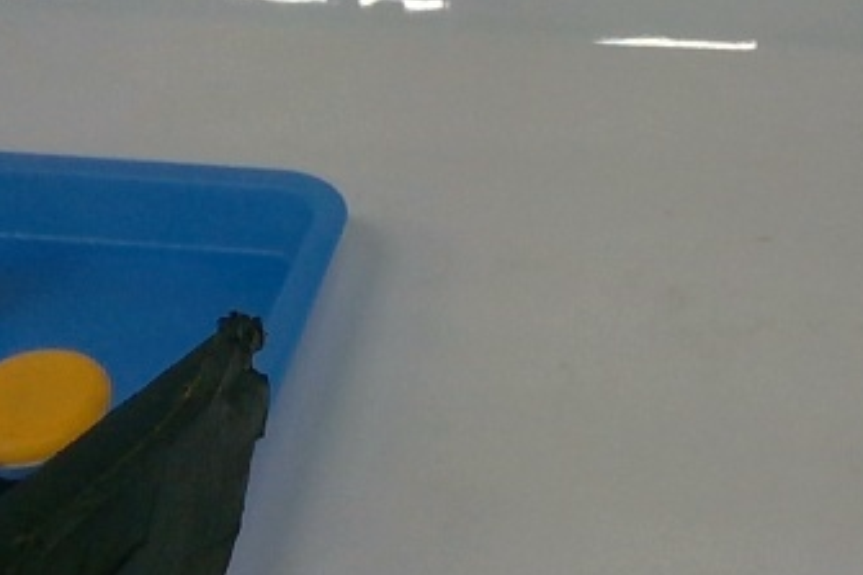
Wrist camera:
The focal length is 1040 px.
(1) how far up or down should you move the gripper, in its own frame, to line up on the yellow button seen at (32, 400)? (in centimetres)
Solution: 12.7 cm down
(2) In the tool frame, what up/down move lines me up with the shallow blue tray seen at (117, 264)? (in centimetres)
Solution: 19.1 cm down
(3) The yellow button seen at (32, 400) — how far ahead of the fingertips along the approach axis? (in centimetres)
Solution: 12.4 cm
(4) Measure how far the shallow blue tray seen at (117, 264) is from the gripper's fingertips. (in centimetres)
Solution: 39.1 cm
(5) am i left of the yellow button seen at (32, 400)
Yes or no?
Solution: No
